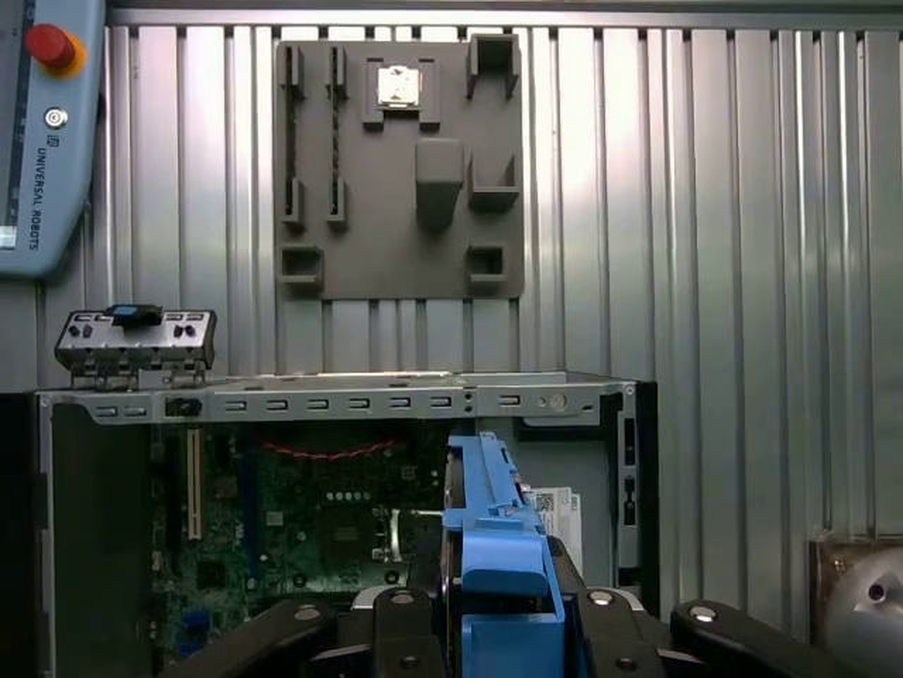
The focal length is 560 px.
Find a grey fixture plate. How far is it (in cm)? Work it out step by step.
Pixel: (398, 170)
Edges: (397, 41), (399, 298)
Apparent span = sqrt((399 - 397)**2 + (298 - 41)**2) = 257 px
Real span ~ 21.7 cm
Distance from the camera = focal length * real span / apparent span = 560 * 21.7 / 257 = 47.3 cm
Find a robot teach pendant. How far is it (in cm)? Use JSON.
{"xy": [43, 141], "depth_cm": 42.6}
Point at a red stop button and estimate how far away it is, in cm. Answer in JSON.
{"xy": [50, 47], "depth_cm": 41.0}
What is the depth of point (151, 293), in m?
0.463
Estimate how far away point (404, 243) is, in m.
0.468
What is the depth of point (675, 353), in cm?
48.3
